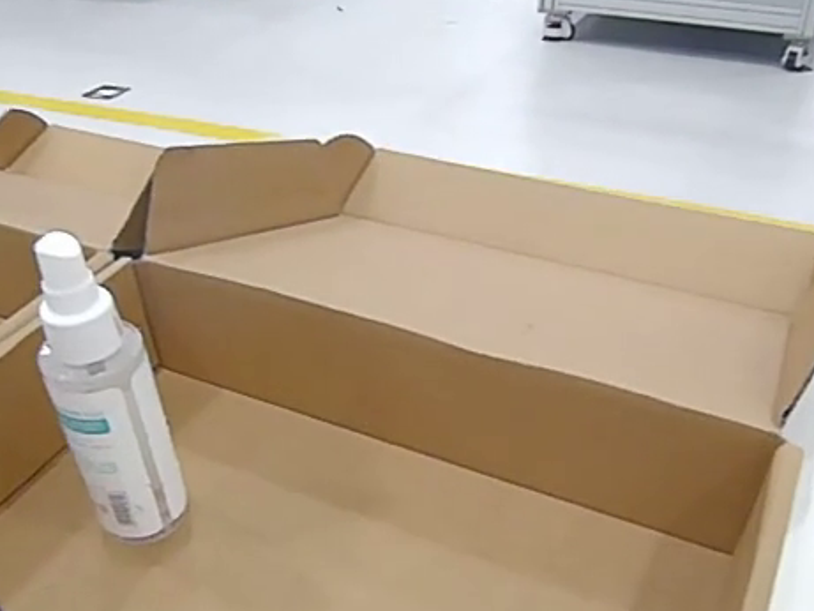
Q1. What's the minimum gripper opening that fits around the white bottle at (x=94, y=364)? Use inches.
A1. 1.6 inches

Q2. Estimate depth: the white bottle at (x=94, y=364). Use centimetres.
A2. 31.8 centimetres

